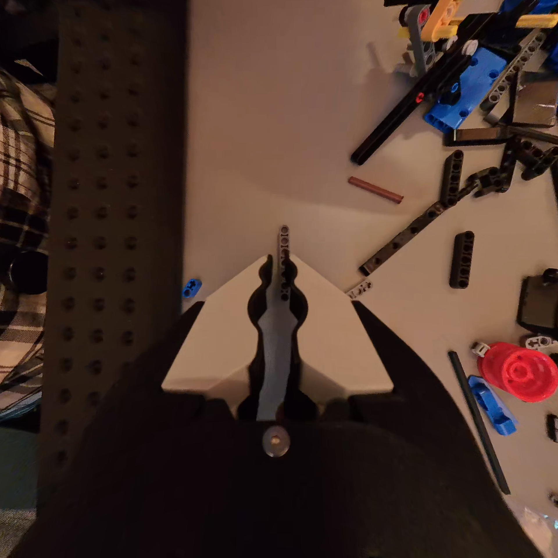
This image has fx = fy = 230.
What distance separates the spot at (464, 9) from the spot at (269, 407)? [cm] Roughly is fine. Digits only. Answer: 32
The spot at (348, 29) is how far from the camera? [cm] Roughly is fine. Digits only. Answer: 17
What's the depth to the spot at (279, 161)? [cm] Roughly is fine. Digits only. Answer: 18
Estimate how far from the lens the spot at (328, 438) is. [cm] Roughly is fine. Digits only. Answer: 5
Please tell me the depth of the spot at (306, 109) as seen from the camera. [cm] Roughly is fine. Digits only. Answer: 18
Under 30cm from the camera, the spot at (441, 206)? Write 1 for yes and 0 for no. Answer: 1
